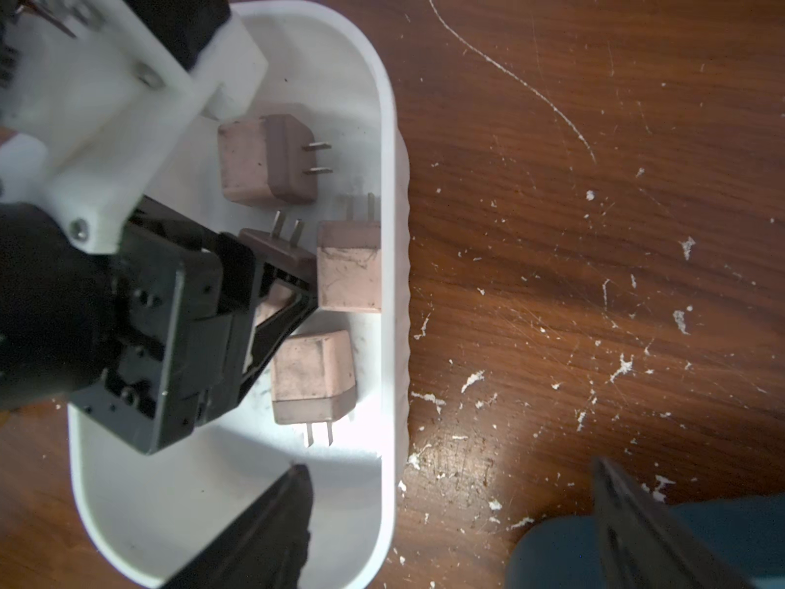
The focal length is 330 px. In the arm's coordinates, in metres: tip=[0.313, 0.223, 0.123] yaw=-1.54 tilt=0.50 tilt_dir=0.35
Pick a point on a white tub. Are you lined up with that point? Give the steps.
White tub: at (156, 504)
Where the gripper would land: (471, 388)
Error right in the image ≈ -0.171 m
Error up in the image ≈ -0.056 m
Image right, in the arm's axes = (cos(yaw), sin(yaw)) = (cos(-1.54), sin(-1.54)) = (0.031, -1.000)
Image up, in the arm's axes = (-sin(yaw), cos(yaw)) = (1.000, 0.031)
Move = error right · image right + error up · image up = -0.171 · (0.031, -1.000) + (-0.056) · (1.000, 0.031) = (-0.061, 0.169) m
Target = tip + move = (0.313, 0.223) + (-0.061, 0.169) = (0.252, 0.392) m
Distance to move = √((-0.061)² + 0.169²) = 0.180 m
Lined up (within 0.02 m)? 0.180 ≥ 0.02, so no
